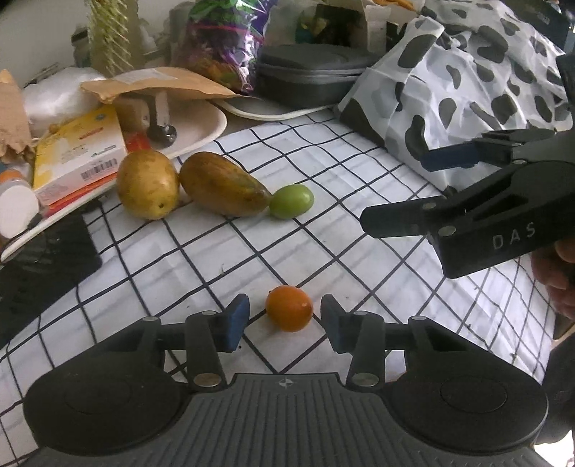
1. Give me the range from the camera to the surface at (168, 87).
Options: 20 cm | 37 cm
20 cm
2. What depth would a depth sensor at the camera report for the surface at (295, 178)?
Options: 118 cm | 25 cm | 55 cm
25 cm
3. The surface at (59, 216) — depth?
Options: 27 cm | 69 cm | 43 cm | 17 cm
17 cm
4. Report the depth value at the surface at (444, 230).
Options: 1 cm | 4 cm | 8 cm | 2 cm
8 cm
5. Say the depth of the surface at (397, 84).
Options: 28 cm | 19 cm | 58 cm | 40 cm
28 cm
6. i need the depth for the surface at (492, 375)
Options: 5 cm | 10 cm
5 cm
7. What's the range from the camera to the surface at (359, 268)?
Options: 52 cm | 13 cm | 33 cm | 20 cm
20 cm
